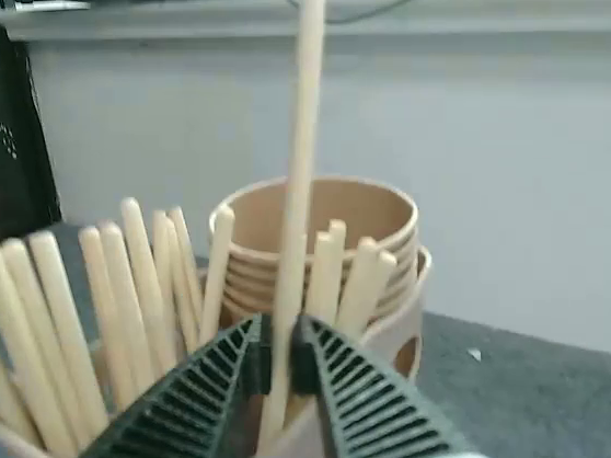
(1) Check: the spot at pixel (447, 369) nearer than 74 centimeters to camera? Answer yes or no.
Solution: yes
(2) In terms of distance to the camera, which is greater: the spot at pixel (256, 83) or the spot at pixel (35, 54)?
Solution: the spot at pixel (35, 54)
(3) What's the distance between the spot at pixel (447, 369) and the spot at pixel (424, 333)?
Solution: 4.6 centimeters
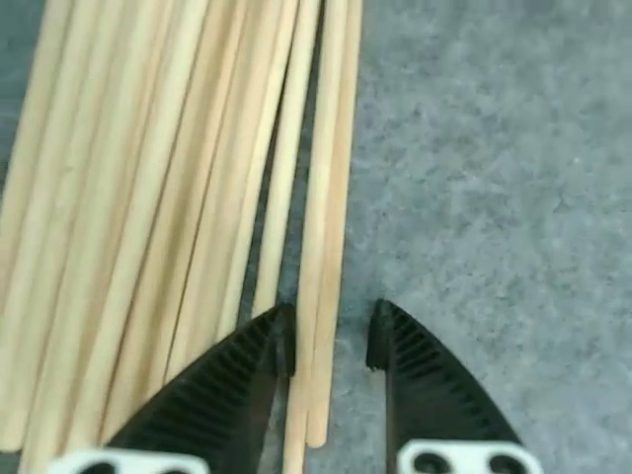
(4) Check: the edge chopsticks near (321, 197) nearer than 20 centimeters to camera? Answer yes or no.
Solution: yes
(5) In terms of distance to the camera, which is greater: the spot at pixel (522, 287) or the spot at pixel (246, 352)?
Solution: the spot at pixel (522, 287)
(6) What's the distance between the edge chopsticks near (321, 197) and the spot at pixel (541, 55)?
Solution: 7.7 centimeters
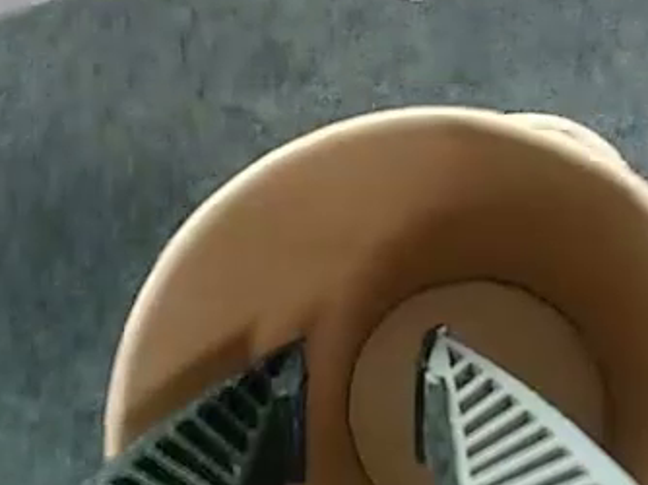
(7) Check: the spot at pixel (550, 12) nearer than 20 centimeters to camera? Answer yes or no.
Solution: no
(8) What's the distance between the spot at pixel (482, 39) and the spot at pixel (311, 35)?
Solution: 6.2 centimeters
